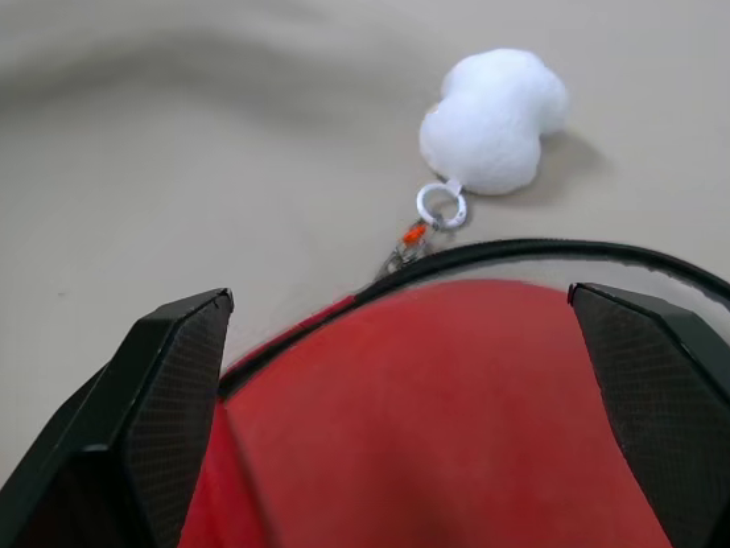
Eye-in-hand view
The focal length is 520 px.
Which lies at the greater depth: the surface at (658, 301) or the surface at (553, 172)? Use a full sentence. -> Between the surface at (658, 301) and the surface at (553, 172), the object deeper in the scene is the surface at (553, 172).
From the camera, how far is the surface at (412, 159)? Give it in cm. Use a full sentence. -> In camera coordinates, the surface at (412, 159) has a depth of 24.9 cm.
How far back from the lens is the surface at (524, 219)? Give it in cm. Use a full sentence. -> In camera coordinates, the surface at (524, 219) has a depth of 22.6 cm.
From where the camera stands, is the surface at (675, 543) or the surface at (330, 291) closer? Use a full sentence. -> Comparing how far the surface at (675, 543) and the surface at (330, 291) are from the camera, the nearer is the surface at (675, 543).
